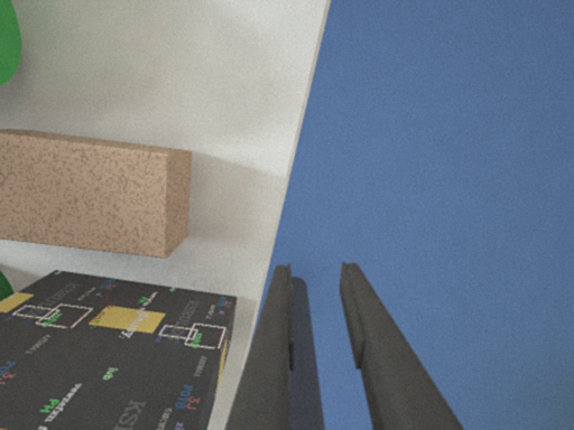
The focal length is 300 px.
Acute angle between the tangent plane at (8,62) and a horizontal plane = 90°
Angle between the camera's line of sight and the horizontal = 75°
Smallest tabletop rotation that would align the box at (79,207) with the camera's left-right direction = 7°
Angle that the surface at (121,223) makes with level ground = 0°
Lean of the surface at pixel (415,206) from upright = 90°
